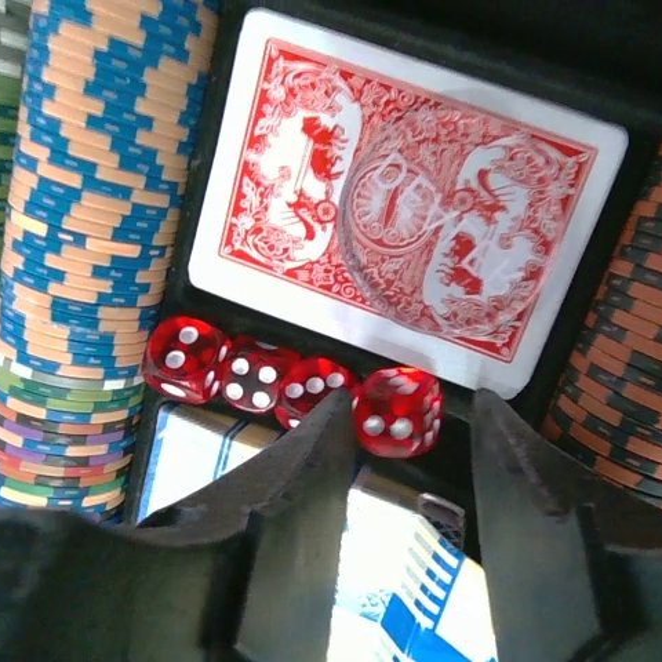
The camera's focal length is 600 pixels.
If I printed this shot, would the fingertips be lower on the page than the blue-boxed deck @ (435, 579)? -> no
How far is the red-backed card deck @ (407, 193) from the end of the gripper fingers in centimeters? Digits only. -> 5.0
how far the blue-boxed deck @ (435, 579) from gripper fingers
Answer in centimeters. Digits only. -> 4.7
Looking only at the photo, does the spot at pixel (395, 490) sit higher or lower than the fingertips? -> lower
